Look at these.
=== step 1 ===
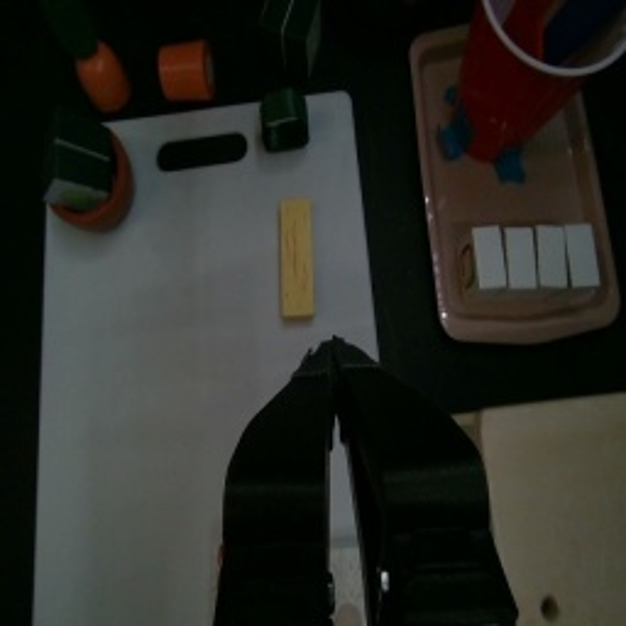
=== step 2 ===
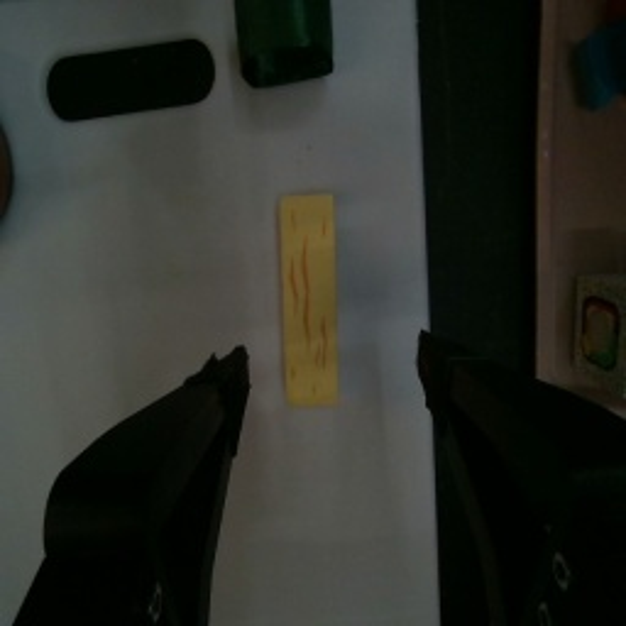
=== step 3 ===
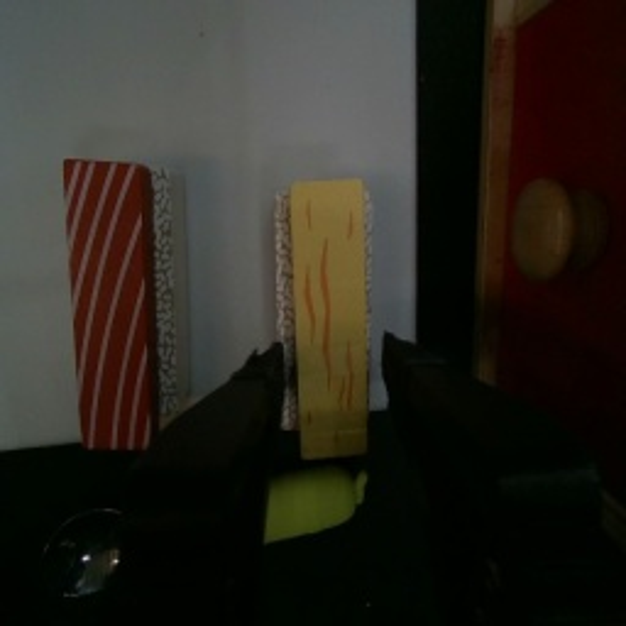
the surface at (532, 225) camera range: 13.2cm
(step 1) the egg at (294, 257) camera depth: 32.6cm
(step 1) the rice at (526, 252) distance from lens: 28.8cm
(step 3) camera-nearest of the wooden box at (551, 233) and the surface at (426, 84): the wooden box at (551, 233)
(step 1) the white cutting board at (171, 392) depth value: 30.9cm
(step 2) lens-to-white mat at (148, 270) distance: 20.1cm
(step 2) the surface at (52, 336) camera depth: 20.4cm
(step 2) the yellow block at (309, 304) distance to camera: 20.0cm
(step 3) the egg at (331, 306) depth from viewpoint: 14.0cm
